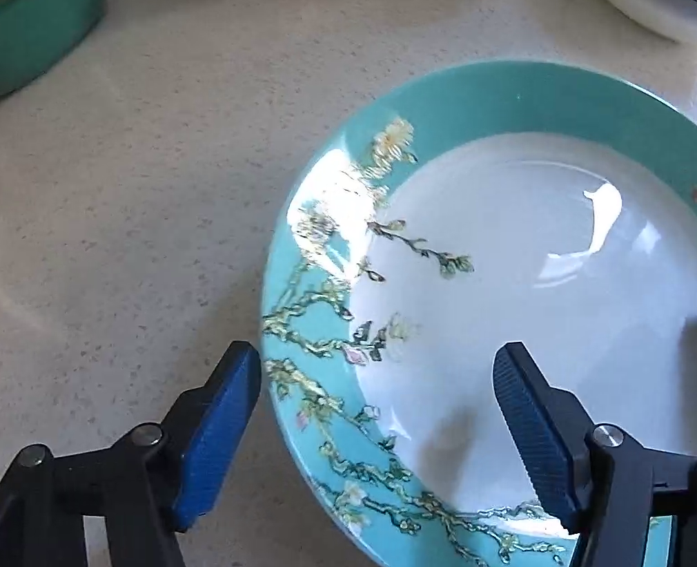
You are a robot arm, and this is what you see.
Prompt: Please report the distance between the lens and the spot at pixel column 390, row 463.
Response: 12.2 cm

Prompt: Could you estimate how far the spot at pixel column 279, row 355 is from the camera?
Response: 11.7 cm

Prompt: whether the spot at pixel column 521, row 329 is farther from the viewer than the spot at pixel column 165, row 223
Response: no

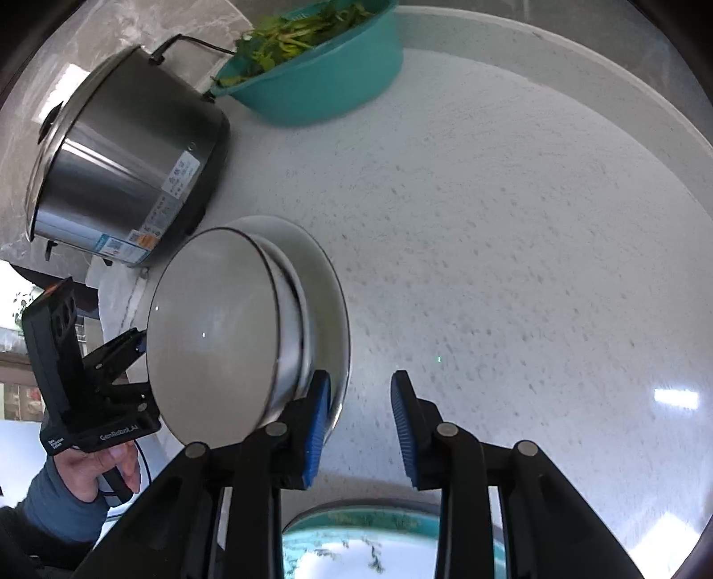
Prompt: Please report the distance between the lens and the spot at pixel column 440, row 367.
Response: 15.8 cm

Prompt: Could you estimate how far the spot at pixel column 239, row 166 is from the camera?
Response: 25.8 cm

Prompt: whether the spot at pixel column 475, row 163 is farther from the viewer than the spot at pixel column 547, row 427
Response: yes

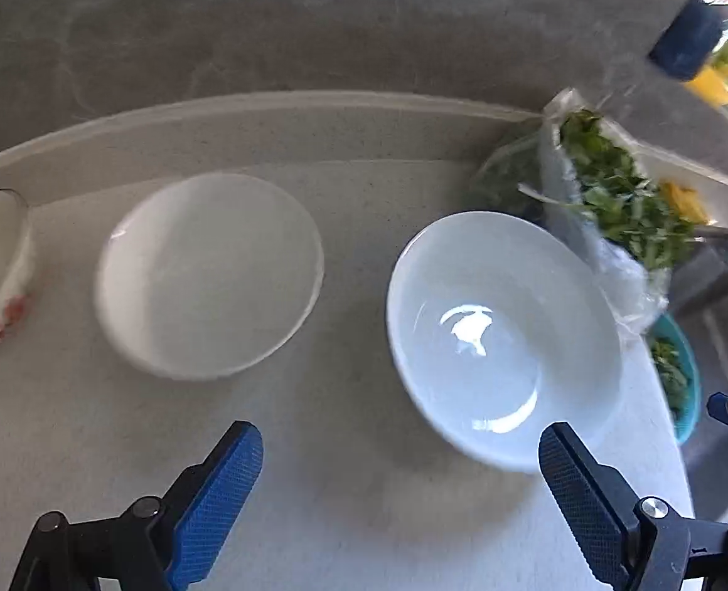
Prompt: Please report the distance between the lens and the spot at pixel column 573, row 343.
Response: 23.3 cm

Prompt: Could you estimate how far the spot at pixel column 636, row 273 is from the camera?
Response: 24.5 cm

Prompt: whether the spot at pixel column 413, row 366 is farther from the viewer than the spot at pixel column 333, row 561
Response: yes

